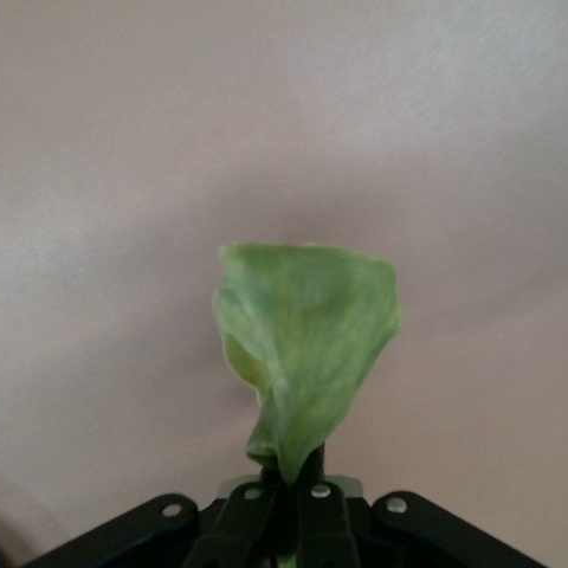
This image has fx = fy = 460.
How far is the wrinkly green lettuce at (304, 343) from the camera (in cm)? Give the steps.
Actual size ≈ 7.7 cm
Edges: (300, 467), (309, 244)
Size in the image = √((309 - 300)² + (467 - 244)²) = 223 px
Distance = focal length · actual size / size in the image = 460 · 7.7 / 223 = 15.9 cm
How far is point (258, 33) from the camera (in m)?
0.246
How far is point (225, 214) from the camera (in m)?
0.277
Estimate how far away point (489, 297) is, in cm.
28.1
